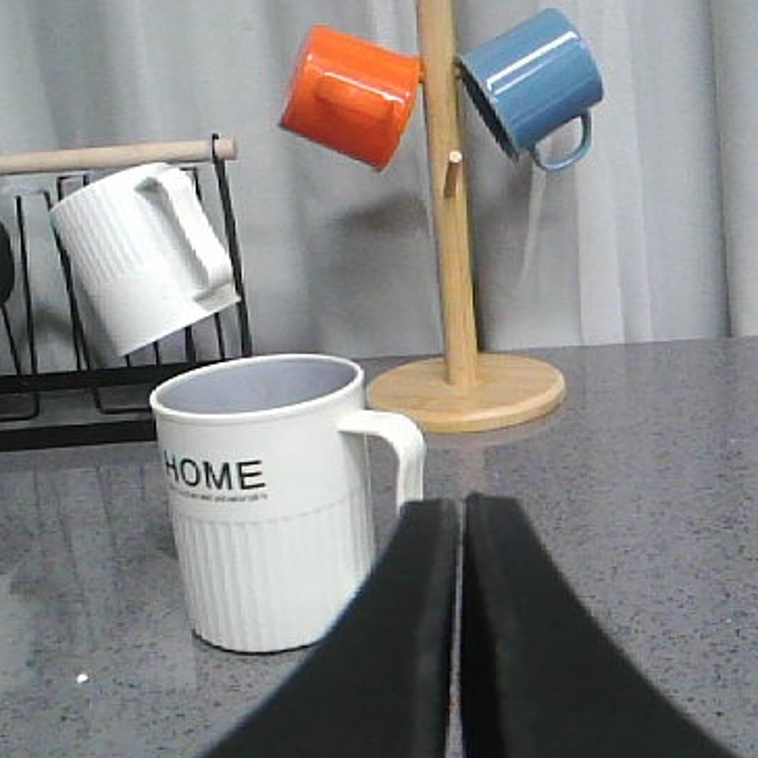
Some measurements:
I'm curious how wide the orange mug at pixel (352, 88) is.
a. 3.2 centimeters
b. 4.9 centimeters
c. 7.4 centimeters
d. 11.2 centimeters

c

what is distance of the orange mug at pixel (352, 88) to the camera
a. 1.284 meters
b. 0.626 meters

b

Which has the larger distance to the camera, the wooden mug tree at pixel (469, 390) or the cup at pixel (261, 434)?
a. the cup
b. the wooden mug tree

b

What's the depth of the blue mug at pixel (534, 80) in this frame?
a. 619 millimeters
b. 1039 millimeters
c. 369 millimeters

a

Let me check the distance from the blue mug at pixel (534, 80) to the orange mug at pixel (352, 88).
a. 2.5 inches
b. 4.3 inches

b

